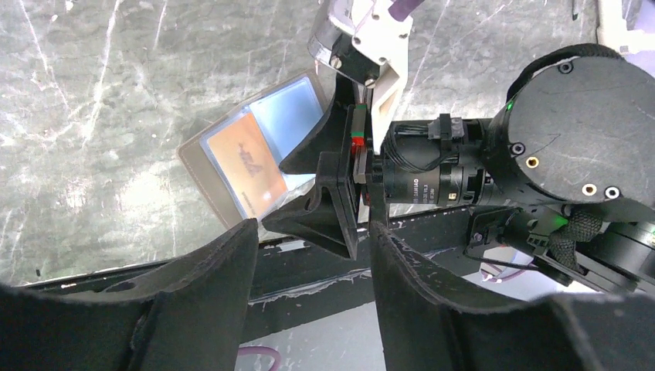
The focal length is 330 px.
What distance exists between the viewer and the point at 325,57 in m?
0.156

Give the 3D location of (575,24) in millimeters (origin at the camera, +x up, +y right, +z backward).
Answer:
(241, 368, -487)

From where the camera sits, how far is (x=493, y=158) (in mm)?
157

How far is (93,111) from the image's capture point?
0.254 m

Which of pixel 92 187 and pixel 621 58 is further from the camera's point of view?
pixel 92 187

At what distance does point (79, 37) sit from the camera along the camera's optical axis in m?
0.237

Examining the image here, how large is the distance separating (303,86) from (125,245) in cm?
21.6

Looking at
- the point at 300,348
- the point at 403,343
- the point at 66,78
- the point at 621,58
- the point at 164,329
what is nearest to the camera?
the point at 164,329

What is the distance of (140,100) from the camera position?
0.266 metres

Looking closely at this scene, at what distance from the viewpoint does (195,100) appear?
0.285m

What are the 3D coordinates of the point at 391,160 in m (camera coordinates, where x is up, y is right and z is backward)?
(0.017, 0.040, -0.204)

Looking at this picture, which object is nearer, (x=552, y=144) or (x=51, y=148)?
(x=552, y=144)

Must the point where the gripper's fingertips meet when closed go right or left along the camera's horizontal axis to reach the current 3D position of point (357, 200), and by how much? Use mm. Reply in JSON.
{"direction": "right", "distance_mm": 25}

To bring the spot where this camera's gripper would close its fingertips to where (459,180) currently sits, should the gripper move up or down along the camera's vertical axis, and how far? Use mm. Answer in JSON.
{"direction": "up", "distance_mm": 22}

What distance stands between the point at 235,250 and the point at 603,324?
9.9 cm

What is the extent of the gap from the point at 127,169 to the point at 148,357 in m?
0.260

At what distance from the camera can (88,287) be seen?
11.46 inches

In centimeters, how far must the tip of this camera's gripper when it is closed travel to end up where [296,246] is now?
23.8

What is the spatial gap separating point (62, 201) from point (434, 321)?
30.7cm

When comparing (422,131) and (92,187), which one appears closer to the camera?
(422,131)

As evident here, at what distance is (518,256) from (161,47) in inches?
25.15

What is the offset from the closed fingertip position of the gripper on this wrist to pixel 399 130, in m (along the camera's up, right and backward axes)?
(0.053, 0.051, -0.058)

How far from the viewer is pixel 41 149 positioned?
0.247 metres

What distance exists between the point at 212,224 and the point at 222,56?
0.157 meters

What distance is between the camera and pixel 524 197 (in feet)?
0.503

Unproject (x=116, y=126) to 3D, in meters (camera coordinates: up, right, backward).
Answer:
(0.049, -0.168, -0.264)

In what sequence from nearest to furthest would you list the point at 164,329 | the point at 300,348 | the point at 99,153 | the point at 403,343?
the point at 164,329 < the point at 403,343 < the point at 99,153 < the point at 300,348
